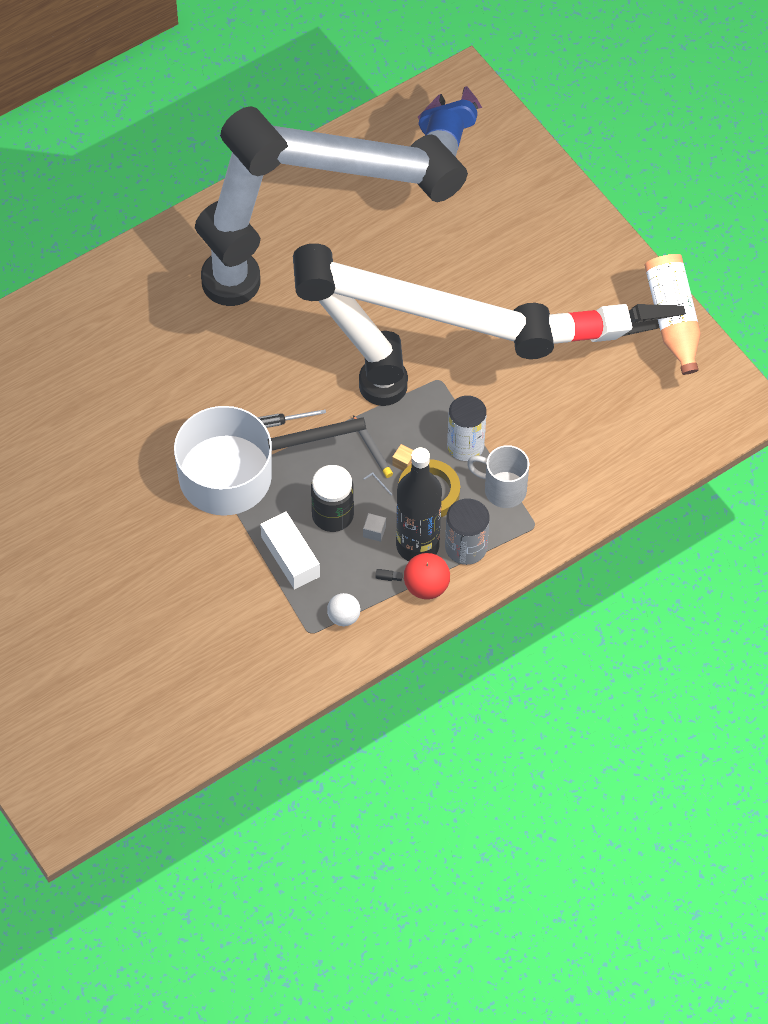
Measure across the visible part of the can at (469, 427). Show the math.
Physical size ~ 6.3 cm
Edge pixels: (448, 426), (484, 429)
Size in the image = sqrt((484 - 448)**2 + (429 - 426)**2) = 36 px
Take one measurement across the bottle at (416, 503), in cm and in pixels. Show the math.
Physical size ~ 7.3 cm
Edge pixels: (397, 503), (440, 505)
Size in the image = sqrt((440 - 397)**2 + (505 - 503)**2) = 43 px
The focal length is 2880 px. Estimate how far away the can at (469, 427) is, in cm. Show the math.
Distance from the camera = focal length * physical size / size in the image = 2880 * 6.3 / 36 = 504.0 cm
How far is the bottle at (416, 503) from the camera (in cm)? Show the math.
Distance from the camera = focal length * physical size / size in the image = 2880 * 7.3 / 43 = 488.9 cm
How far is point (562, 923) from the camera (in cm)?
564.2
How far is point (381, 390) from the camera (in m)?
5.142
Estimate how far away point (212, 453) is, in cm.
511.0
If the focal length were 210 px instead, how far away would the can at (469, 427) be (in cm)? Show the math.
Distance from the camera = focal length * physical size / size in the image = 210 * 6.3 / 36 = 36.8 cm
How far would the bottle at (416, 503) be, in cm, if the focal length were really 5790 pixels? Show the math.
Distance from the camera = focal length * physical size / size in the image = 5790 * 7.3 / 43 = 983.0 cm
